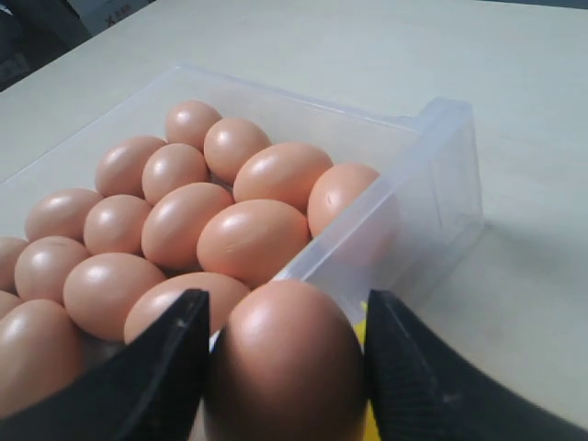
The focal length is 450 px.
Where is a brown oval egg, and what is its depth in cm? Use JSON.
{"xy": [285, 359], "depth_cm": 9.7}
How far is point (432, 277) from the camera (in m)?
0.222
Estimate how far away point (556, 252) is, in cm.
21.2
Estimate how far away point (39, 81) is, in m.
0.654
